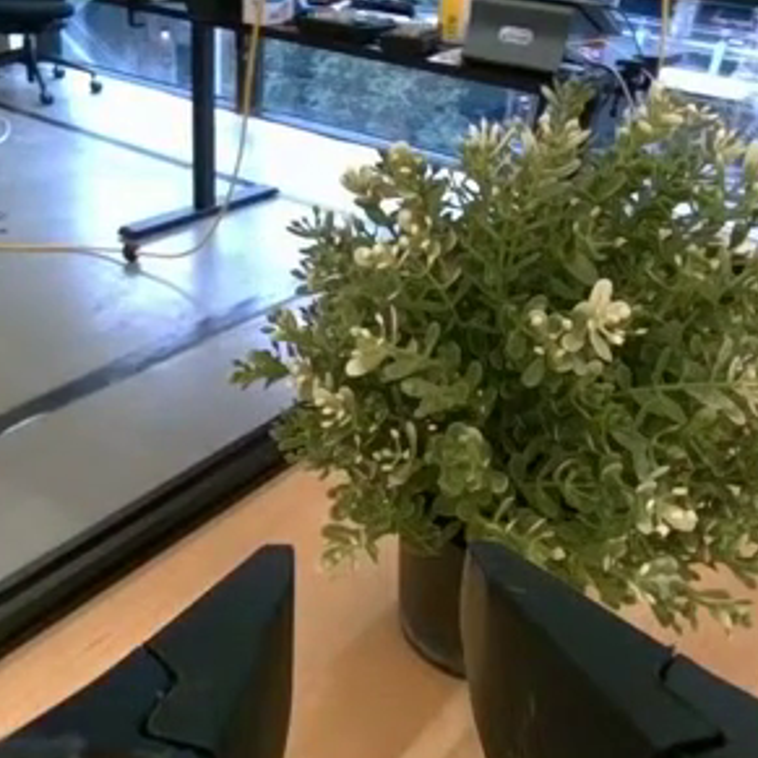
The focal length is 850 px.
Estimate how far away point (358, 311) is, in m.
0.243
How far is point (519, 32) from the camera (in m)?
1.827
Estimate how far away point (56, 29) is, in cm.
401.0
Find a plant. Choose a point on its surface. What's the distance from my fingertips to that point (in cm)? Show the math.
Where the fingertips would meet: pixel (382, 580), depth ~ 11.0 cm
Plant: pixel (543, 358), depth ~ 22.9 cm
Forward = object depth - fingertip depth = 22.9 - 11.0 = 11.9 cm
Right of the fingertips ~ 5.5 cm
Down from the fingertips ~ -3.9 cm
Distance = sqrt(forward**2 + right**2 + down**2) = sqrt(11.9**2 + 5.5**2 + (-3.9)**2) = 13.7 cm
